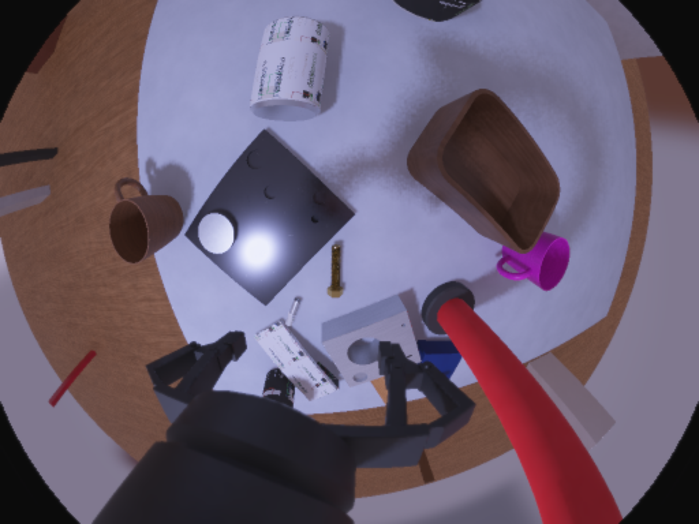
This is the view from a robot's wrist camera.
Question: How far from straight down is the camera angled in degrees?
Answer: 21

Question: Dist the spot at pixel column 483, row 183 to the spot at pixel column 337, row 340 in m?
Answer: 0.297

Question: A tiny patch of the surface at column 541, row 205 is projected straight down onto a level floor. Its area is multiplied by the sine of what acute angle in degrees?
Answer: 0

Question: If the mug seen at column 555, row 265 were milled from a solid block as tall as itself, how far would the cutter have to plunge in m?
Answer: 0.085

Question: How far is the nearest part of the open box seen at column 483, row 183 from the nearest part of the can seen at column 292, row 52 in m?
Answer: 0.115

